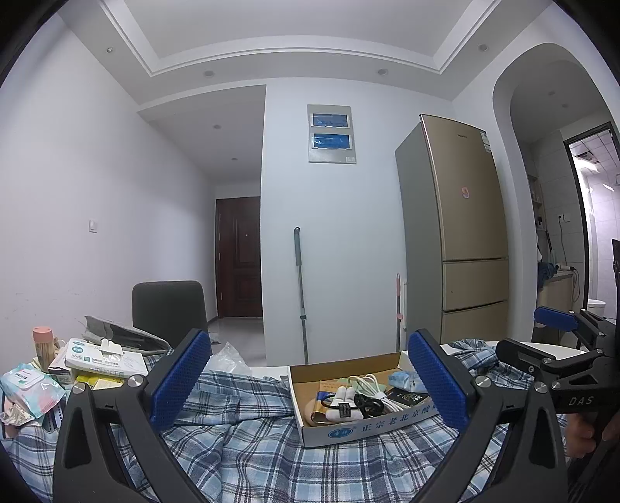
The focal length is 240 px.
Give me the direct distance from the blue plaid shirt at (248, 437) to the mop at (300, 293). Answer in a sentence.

From the blue plaid shirt at (248, 437) to the mop at (300, 293) it is 1.22 m.

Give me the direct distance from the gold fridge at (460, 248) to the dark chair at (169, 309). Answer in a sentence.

From the gold fridge at (460, 248) to the dark chair at (169, 309) it is 1.41 m.

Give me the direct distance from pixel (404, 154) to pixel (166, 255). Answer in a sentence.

From pixel (404, 154) to pixel (166, 255) it is 2.53 m.

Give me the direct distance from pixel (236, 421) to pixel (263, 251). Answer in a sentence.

From pixel (236, 421) to pixel (263, 251) it is 1.26 m.

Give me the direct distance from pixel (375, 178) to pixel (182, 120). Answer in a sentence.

From pixel (375, 178) to pixel (182, 120) it is 1.97 m.

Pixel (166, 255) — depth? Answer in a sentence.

Relative to the camera, pixel (166, 255) sits at a depth of 2.34 m.

